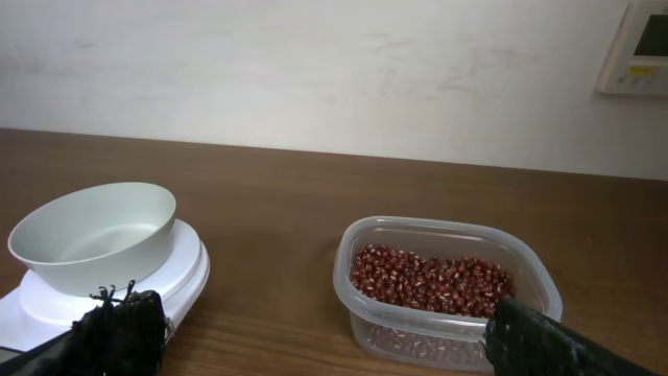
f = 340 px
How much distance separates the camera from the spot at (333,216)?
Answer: 45.1 cm.
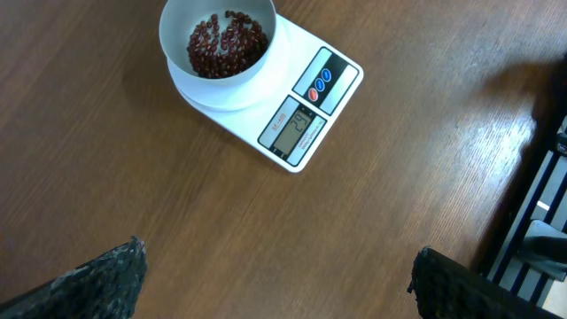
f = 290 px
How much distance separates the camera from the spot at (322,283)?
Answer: 32.4 cm.
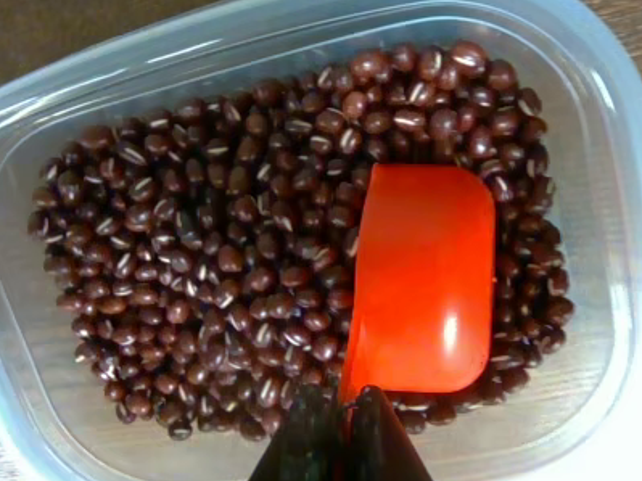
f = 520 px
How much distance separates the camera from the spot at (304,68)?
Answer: 12.5 cm.
